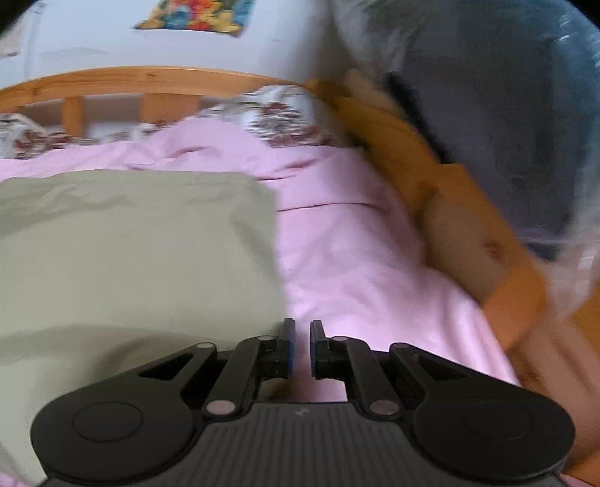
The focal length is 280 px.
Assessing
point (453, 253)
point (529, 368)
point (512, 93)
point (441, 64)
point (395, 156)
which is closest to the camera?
point (512, 93)

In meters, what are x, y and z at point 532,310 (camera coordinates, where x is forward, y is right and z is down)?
(0.171, 0.190, 0.040)

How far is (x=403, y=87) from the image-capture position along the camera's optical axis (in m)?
0.189

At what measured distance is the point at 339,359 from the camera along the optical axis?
9.4cm

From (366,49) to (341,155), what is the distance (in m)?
0.149

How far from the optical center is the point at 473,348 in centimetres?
19.7

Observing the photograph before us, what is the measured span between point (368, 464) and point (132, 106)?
0.619 metres

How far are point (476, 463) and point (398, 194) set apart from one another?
0.326 meters

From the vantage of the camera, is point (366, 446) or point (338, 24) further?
point (338, 24)

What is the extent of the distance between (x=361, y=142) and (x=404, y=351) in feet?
1.264

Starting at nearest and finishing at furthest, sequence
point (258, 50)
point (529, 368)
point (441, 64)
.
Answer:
point (441, 64), point (529, 368), point (258, 50)

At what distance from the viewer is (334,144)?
0.374 metres

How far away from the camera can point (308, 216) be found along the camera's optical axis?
29.2 cm

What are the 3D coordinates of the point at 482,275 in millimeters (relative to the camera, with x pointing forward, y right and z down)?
(227, 170, 12)

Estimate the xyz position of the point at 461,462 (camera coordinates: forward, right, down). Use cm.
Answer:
(3.6, 2.9, 3.7)

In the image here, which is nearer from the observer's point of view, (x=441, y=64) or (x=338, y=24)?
(x=441, y=64)

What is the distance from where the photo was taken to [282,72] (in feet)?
1.647

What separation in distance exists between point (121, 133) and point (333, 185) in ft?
1.266

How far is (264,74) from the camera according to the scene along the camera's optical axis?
497 millimetres

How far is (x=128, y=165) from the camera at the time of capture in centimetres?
31.6

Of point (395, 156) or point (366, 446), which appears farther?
point (395, 156)

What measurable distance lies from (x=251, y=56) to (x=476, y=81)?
0.521 meters

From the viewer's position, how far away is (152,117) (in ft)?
1.395
